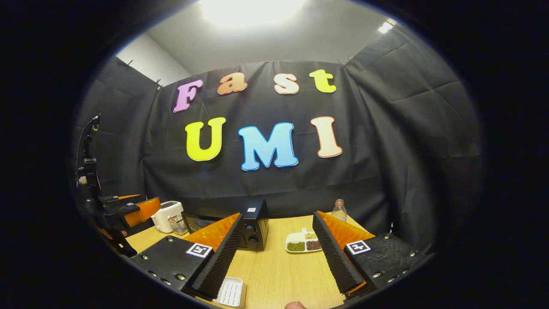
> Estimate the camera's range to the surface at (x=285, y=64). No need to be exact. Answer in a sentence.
The surface at (x=285, y=64) lies at roughly 86 cm from the camera.
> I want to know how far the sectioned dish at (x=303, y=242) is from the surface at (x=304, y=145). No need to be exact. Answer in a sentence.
The estimated distance from the surface at (x=304, y=145) to the sectioned dish at (x=303, y=242) is 57 cm.
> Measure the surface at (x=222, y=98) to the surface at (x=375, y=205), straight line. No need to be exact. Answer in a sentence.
The surface at (x=375, y=205) lies at a distance from the surface at (x=222, y=98) of about 132 cm.
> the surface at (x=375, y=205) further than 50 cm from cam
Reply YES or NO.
YES
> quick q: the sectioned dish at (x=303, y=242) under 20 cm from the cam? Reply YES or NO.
NO
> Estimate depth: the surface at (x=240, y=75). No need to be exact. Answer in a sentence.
The distance from the camera to the surface at (x=240, y=75) comes out to 84 cm.
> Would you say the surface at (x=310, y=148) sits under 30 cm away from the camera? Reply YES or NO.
NO
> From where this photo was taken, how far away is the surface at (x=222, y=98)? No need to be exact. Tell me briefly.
The depth of the surface at (x=222, y=98) is 83 cm.
